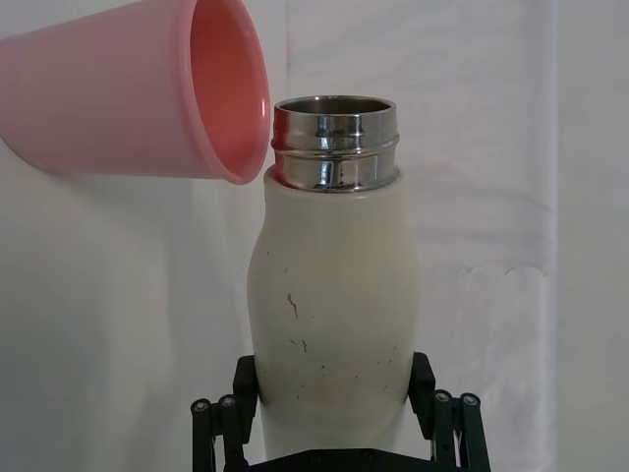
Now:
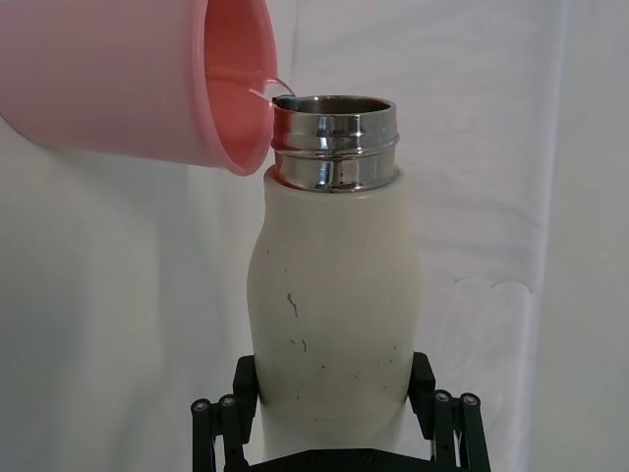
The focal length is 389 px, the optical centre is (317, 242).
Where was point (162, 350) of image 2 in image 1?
[180, 360]
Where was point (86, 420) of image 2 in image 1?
[111, 432]
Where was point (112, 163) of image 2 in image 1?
[117, 183]
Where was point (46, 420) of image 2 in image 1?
[73, 434]
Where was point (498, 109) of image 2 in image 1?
[497, 95]
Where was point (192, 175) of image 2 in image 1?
[196, 187]
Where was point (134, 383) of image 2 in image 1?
[154, 393]
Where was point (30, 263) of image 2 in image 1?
[46, 285]
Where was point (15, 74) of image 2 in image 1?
[17, 107]
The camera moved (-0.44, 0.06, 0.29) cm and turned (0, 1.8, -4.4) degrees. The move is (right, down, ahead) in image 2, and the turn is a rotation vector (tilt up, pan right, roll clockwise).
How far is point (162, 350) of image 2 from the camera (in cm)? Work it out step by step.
Same point in image 1: (180, 360)
Lens distortion: small
Corrected for the turn = (180, 360) rotated by (0, -1.8, 4.4) degrees = (157, 350)
Parallax in x = 157 - 162 = -5 px, too small to triangulate
Depth by eye ≈ 24.1 cm
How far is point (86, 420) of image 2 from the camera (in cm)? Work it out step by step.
Same point in image 1: (111, 432)
Lens distortion: small
Corrected for the turn = (111, 432) rotated by (0, -1.8, 4.4) degrees = (81, 418)
Parallax in x = 81 - 86 = -5 px, too small to triangulate
Depth by eye ≈ 18.2 cm
